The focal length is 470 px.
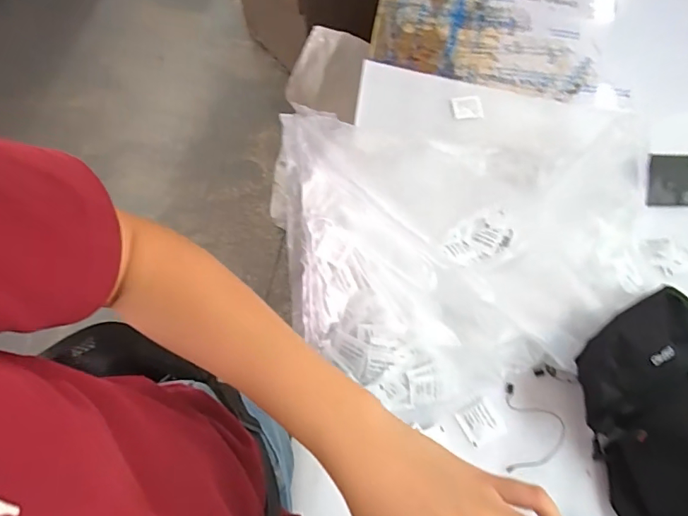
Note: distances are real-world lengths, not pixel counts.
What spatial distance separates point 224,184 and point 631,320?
1262 millimetres

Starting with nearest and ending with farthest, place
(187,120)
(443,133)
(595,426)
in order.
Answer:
(595,426) < (443,133) < (187,120)

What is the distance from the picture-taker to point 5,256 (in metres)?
0.190

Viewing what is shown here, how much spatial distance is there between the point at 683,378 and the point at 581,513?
18.0 cm

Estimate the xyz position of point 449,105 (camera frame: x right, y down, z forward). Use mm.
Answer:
(155, -225, 690)

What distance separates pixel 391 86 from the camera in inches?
27.77

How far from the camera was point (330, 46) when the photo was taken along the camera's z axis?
1.126 m

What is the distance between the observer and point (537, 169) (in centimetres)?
60.8

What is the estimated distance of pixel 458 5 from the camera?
804 mm

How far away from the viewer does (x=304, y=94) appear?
1.165 metres

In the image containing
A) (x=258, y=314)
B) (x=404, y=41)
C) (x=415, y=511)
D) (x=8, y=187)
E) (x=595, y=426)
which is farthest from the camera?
(x=404, y=41)

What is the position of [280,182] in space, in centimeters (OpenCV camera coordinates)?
(-18.7, -22.3, 138.3)

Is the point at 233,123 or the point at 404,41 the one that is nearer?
the point at 404,41

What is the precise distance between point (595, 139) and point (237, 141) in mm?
1266

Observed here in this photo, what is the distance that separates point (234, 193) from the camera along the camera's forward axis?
1.485m

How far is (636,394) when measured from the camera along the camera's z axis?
1.551 ft

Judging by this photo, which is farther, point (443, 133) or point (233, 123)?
point (233, 123)

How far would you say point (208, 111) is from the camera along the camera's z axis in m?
1.706

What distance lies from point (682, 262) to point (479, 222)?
0.260m

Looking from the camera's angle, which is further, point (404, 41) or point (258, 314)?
point (404, 41)

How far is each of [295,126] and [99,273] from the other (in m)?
0.423

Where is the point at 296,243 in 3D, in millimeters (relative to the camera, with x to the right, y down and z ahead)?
(-59, -17, 577)

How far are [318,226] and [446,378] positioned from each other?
22.1 centimetres
